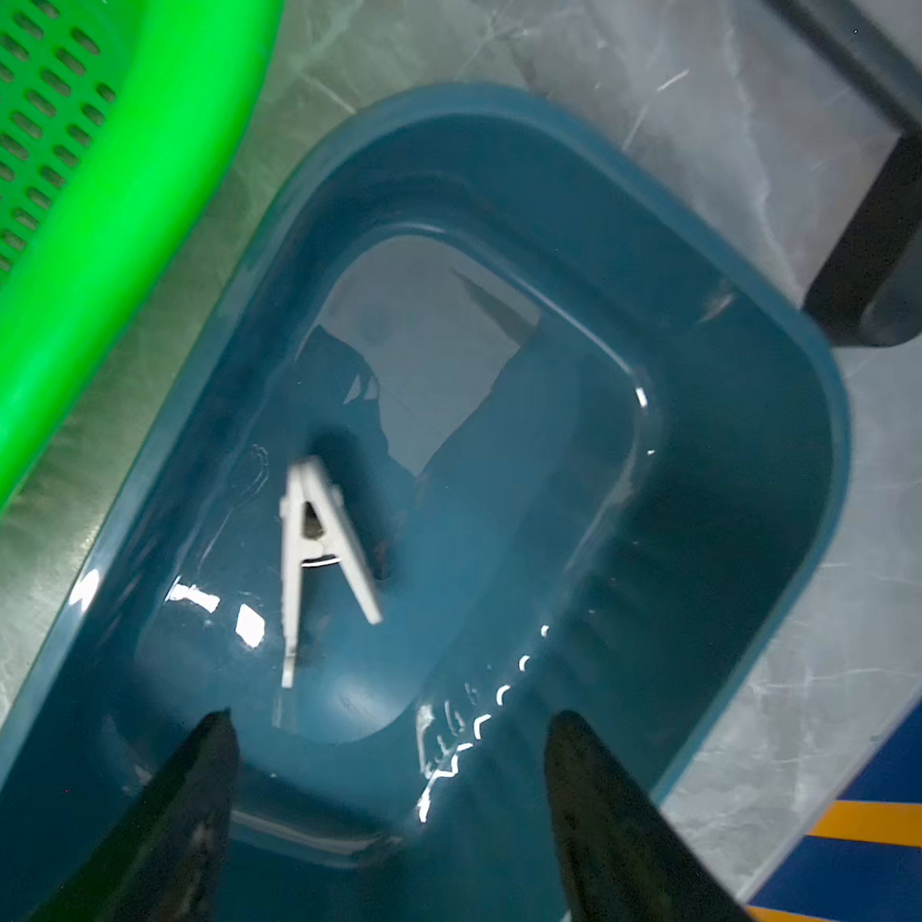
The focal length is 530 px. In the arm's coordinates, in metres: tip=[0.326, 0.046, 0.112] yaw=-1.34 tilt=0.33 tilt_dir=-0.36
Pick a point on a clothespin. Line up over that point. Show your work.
Clothespin: at (315, 553)
Where the gripper would land: (349, 552)
Error right in the picture: about -0.011 m
Error up in the picture: about 0.000 m
Picture right, in the arm's axes = (cos(yaw), sin(yaw)) = (cos(-1.34), sin(-1.34)) = (0.229, -0.973)
Picture up, in the arm's axes = (-sin(yaw), cos(yaw)) = (0.973, 0.229)
Move = error right * picture right + error up * picture up = -0.011 * (0.229, -0.973) + 0.000 * (0.973, 0.229) = (-0.003, 0.011) m
Target = tip + move = (0.326, 0.046) + (-0.003, 0.011) = (0.323, 0.057) m
Length of the move = sqrt((-0.003)^2 + 0.011^2) = 0.011 m
Lined up before the move (within 0.02 m)? 0.011 < 0.02, so yes
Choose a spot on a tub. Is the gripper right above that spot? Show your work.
Tub: at (778, 438)
Where the gripper would land: (349, 552)
Error right in the picture: about 0.119 m
Error up in the picture: about 0.041 m
Picture right, in the arm's axes = (cos(yaw), sin(yaw)) = (cos(-1.34), sin(-1.34)) = (0.229, -0.973)
Picture up, in the arm's axes = (-sin(yaw), cos(yaw)) = (0.973, 0.229)
Move = error right * picture right + error up * picture up = 0.119 * (0.229, -0.973) + 0.041 * (0.973, 0.229) = (0.067, -0.106) m
Target = tip + move = (0.326, 0.046) + (0.067, -0.106) = (0.393, -0.060) m
Length of the move = sqrt(0.067^2 + (-0.106)^2) = 0.125 m
Lined up (within 0.02 m)? 0.125 >= 0.02, so no
